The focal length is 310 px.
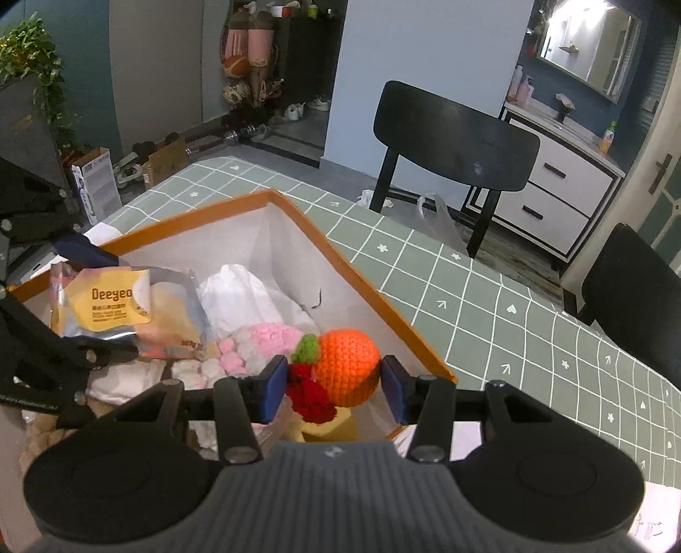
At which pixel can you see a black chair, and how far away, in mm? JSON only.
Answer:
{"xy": [456, 136], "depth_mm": 634}

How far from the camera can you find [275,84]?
2.229 m

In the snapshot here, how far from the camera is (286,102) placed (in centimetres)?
245.1

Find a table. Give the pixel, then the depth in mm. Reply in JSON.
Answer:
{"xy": [490, 298], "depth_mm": 370}

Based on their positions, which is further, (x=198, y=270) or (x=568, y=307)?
(x=568, y=307)

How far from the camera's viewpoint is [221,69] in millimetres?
1985

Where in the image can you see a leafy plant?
(30, 55)

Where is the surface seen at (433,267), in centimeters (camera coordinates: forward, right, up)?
(39.0, 12.2, 2.6)

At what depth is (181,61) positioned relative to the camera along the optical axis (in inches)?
64.34

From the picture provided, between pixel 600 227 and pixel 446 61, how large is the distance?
1167mm

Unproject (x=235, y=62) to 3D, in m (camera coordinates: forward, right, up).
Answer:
(1.907, -0.774, 1.736)

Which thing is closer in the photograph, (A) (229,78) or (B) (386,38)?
(B) (386,38)

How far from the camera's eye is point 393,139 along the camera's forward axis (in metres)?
0.712

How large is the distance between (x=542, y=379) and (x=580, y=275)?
1.642 m

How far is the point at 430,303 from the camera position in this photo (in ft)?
1.152

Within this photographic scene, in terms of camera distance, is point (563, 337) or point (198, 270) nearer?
point (198, 270)

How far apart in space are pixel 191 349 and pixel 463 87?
1624 millimetres

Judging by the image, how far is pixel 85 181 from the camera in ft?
3.776

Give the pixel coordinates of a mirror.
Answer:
(592, 43)

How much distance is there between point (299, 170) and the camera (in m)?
1.902
